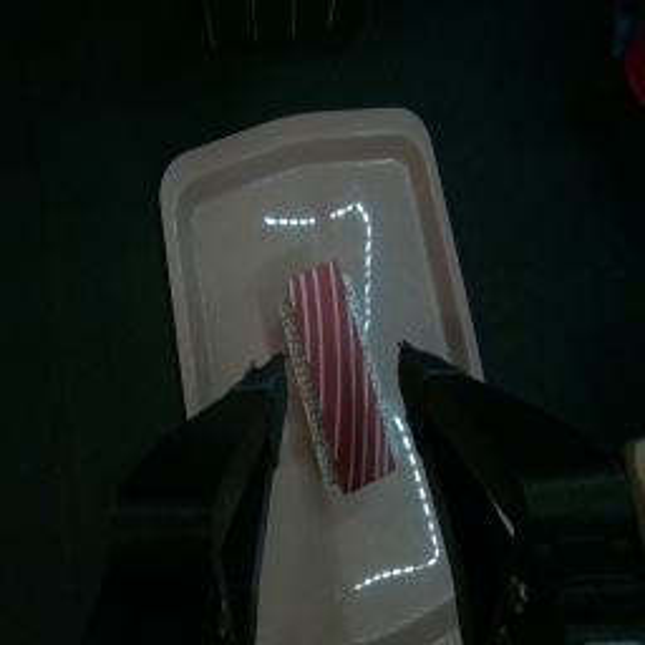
From the viewpoint of this photo, the pale pink tray at pixel (x=228, y=202) is 21.5 cm away.
The range from the camera to the salmon sushi at pixel (x=336, y=379) is 17.1 cm.
From the viewpoint, the spot at (x=532, y=46) is farther than the spot at (x=167, y=157) by approximately 5.1 cm.
Between the spot at (x=283, y=500) and the spot at (x=353, y=139), the more distant from the lens is the spot at (x=353, y=139).
The camera sees the spot at (x=558, y=222) at a depth of 24.7 cm.
Between the salmon sushi at pixel (x=336, y=379) and the spot at (x=532, y=46), the distance is 23.0 cm.
From the lens, the spot at (x=361, y=228) is about 22.5 cm away.
The depth of the spot at (x=210, y=386) is 19.9 cm.
